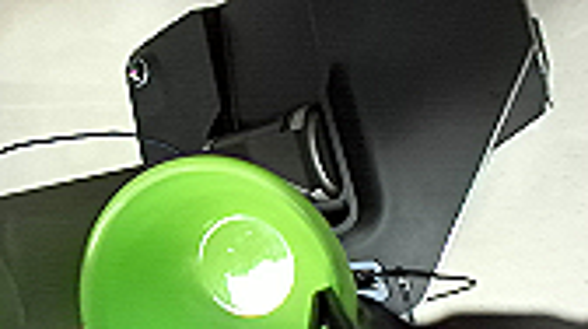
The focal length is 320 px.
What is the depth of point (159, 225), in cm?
16.8
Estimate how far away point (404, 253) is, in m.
0.388
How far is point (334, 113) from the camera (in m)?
0.386
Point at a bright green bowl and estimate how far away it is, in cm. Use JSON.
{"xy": [215, 253], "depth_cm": 18.1}
